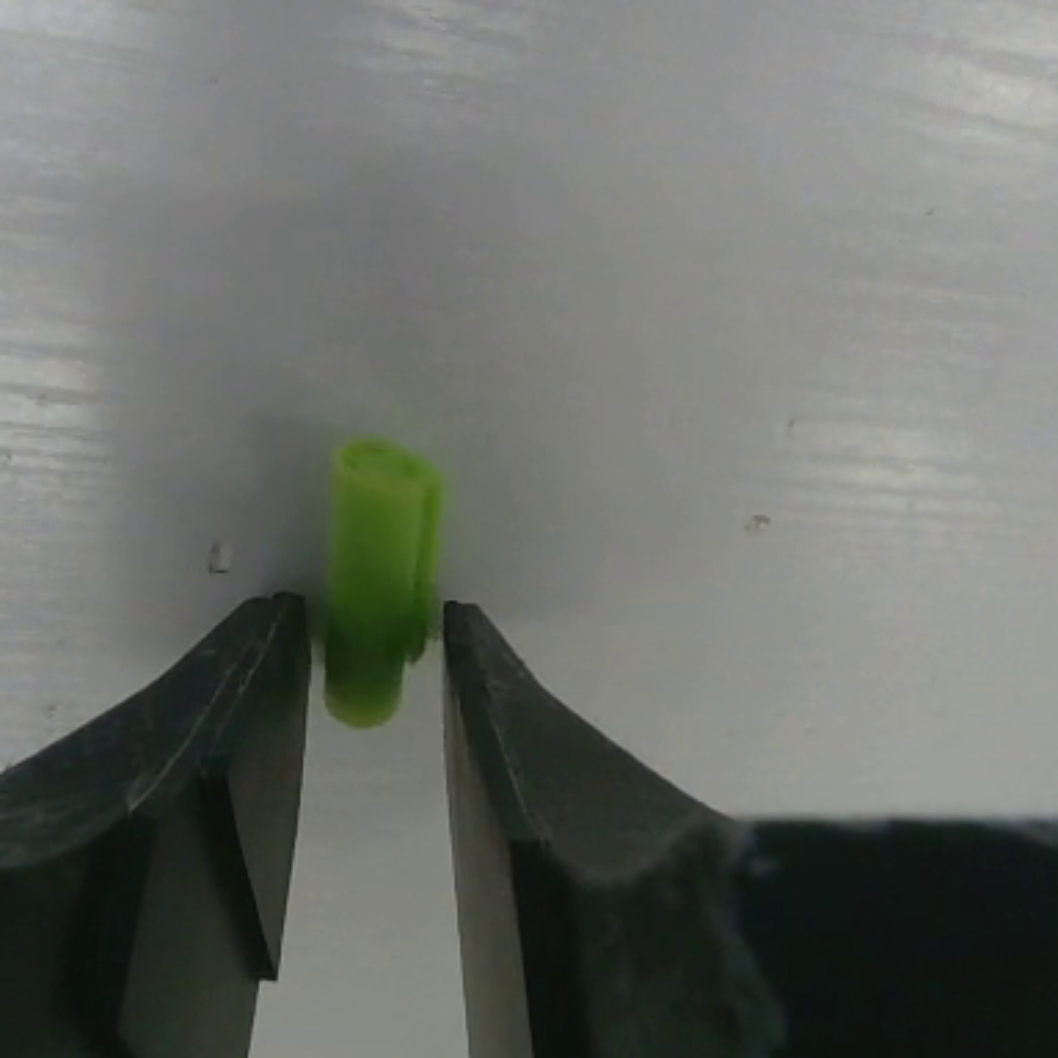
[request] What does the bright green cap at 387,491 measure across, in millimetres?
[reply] 15mm.
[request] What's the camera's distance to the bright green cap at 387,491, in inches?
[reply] 5.3in.
